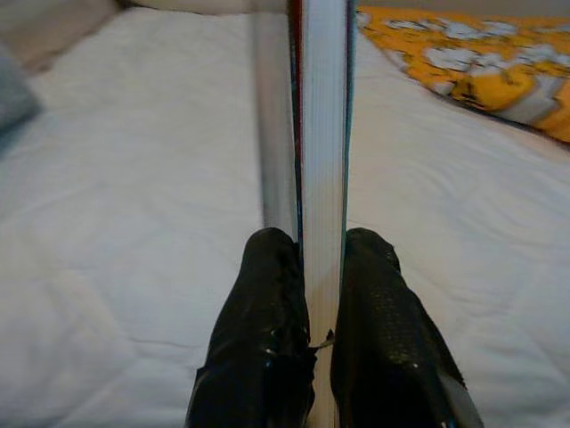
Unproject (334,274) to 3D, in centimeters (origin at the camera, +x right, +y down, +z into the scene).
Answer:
(1.0, 1.3, 7.5)

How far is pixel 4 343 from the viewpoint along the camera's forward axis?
28.6cm

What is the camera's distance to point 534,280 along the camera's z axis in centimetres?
37.6

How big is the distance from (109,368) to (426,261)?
31.1cm

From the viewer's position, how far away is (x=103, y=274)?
33.0cm

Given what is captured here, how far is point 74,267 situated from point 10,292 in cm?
5.0

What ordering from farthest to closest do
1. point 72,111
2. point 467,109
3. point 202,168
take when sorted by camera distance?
point 467,109 → point 72,111 → point 202,168

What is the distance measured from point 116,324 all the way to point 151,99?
1.422 feet

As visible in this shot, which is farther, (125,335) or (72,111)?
(72,111)

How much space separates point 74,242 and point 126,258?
0.187ft

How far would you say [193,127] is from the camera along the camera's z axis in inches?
21.57

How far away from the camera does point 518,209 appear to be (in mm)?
456

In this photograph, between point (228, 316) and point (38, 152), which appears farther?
point (38, 152)

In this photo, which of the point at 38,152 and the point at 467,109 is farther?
the point at 467,109

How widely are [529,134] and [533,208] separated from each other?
21.4cm

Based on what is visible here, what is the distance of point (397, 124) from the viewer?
607 mm

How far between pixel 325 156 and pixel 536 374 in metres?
0.38

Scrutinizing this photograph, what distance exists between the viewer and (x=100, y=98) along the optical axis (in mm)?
606

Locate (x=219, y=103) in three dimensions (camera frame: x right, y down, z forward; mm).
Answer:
(-116, -183, 621)

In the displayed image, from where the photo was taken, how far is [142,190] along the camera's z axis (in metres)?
0.42

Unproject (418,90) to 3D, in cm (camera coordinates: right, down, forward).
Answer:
(26.1, -24.0, 72.3)

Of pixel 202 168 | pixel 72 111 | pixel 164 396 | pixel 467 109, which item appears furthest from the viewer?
pixel 467 109

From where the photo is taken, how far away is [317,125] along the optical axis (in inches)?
2.78
